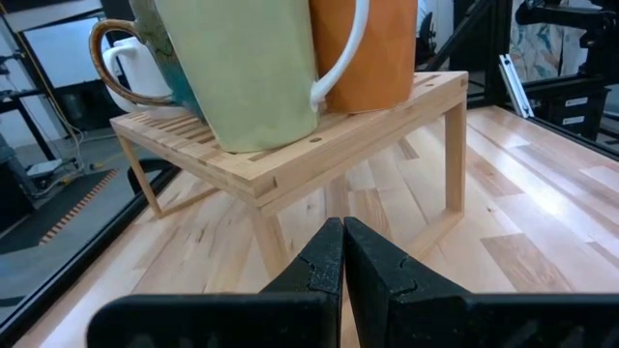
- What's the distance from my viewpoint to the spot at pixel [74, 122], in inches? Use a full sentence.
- Measured from the camera, the spot at pixel [74, 122] is 180.4 in away.
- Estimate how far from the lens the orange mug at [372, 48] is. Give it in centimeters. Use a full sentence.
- The range from the camera to the orange mug at [372, 48] is 21.4 cm.
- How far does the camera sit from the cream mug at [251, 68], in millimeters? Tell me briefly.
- The cream mug at [251, 68] sits 165 mm from the camera.
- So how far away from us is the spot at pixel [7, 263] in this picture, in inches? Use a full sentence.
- From the lens, the spot at pixel [7, 263] is about 90.8 in away.
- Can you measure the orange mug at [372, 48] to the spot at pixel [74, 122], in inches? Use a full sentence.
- The Euclidean distance from the orange mug at [372, 48] to the spot at pixel [74, 122] measures 223.6 in.
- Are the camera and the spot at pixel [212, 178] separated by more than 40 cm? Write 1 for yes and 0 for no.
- 0
